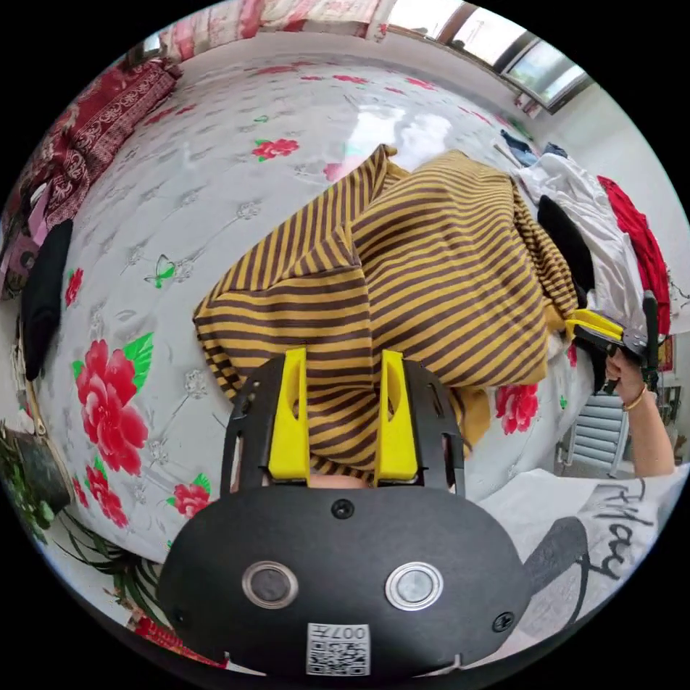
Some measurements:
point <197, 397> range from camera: 17.1 cm
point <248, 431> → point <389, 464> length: 5.4 cm
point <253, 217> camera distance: 20.5 cm
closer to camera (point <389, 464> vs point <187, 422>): point <389, 464>
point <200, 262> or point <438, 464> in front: point <438, 464>
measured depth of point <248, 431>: 7.0 cm
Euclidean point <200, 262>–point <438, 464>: 27.3 cm
